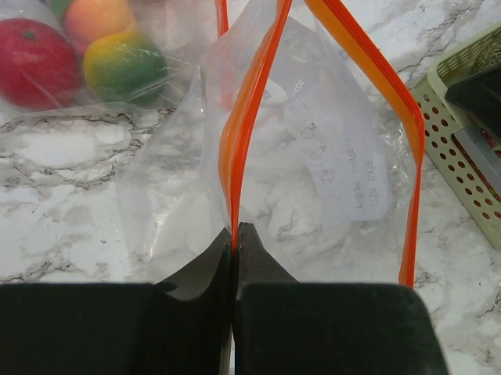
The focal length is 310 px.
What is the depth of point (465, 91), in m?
0.24
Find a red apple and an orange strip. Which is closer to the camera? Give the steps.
Red apple: pixel (41, 78), depth ≈ 27.1 cm
Orange strip: pixel (412, 116), depth ≈ 15.2 cm
Compare the depths: 15.2 < 27.1
Answer: orange strip
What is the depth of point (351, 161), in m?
0.34
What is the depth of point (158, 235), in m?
0.31
